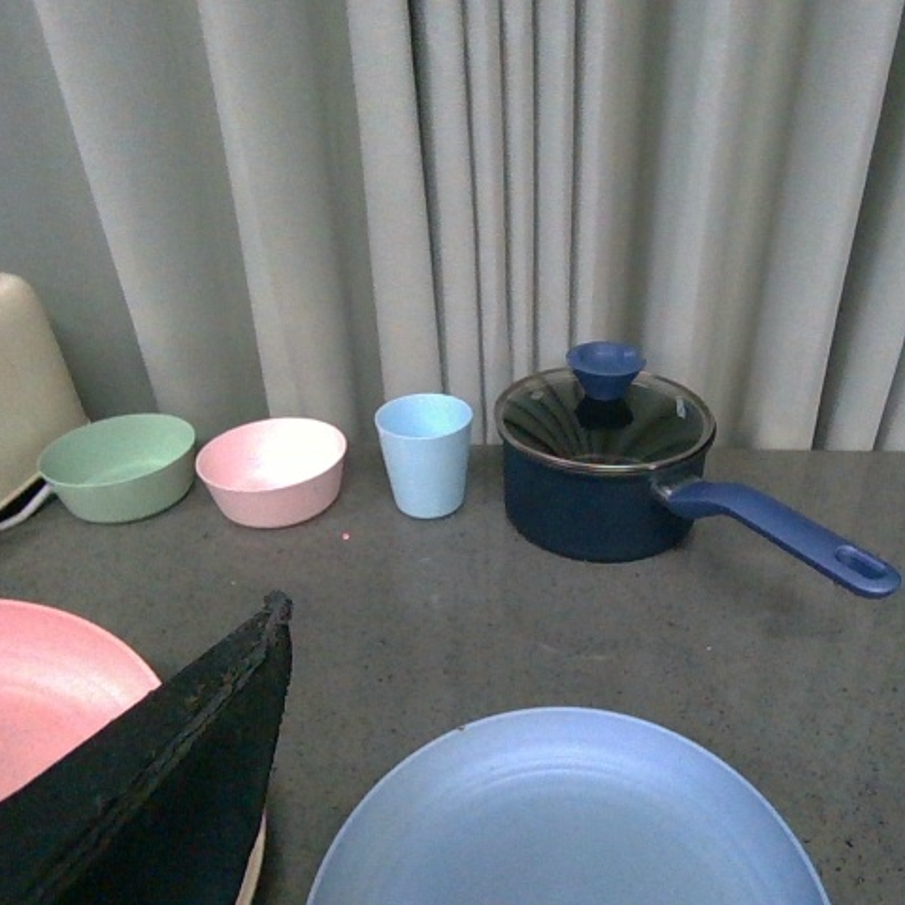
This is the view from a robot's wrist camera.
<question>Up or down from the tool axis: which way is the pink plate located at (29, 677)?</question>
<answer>down</answer>
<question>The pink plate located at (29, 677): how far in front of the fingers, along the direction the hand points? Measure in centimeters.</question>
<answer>21.3 cm</answer>
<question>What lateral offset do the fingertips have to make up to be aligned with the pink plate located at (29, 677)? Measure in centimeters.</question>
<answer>28.2 cm to the left</answer>
